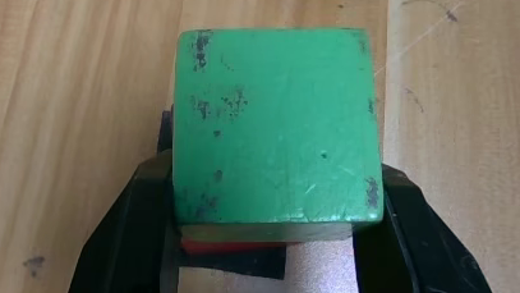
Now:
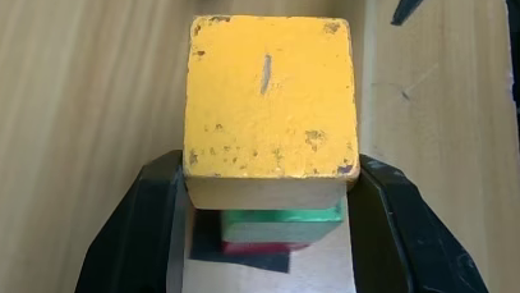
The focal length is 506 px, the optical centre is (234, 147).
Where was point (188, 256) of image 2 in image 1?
hidden
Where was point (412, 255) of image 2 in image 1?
on the gripper
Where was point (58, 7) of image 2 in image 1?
out of view
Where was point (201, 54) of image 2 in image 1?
moved
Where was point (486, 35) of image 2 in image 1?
out of view
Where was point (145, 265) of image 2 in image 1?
on the gripper
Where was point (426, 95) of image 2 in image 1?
[482, 13]
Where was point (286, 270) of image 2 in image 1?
[280, 275]
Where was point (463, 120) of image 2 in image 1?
out of view
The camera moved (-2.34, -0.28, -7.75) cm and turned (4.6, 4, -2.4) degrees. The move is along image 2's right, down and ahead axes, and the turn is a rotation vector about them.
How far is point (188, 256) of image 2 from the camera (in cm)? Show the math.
In image 1: hidden, so can't triangulate
Depth ≈ 23.9 cm
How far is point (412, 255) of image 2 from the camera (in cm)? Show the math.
In image 1: it moves with the camera, so can't triangulate
Depth ≈ 8.3 cm
